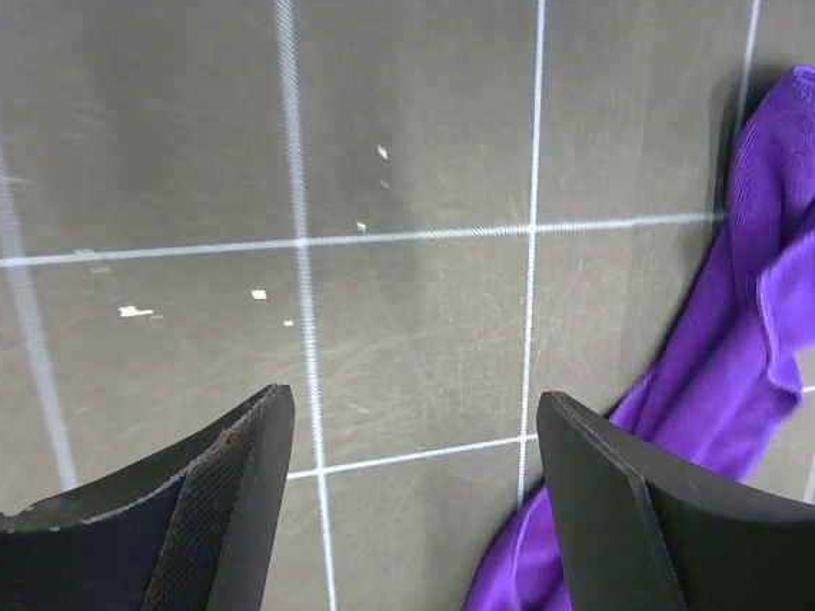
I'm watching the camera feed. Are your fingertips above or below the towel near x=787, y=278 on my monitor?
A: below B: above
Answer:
A: below
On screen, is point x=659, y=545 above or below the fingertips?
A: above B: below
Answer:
B: below
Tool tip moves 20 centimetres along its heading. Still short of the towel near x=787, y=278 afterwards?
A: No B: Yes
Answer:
A: No
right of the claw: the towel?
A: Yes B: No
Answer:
A: Yes
